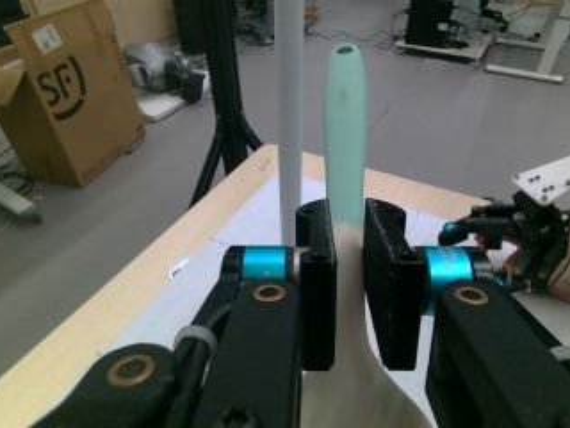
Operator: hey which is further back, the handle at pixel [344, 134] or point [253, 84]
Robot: point [253, 84]
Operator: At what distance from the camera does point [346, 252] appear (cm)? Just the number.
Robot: 9.9
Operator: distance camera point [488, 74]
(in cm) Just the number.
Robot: 262.5
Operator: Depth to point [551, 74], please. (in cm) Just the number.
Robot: 260.3
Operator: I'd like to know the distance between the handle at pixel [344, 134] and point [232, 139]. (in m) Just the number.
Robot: 1.460
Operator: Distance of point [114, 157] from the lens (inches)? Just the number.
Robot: 76.0
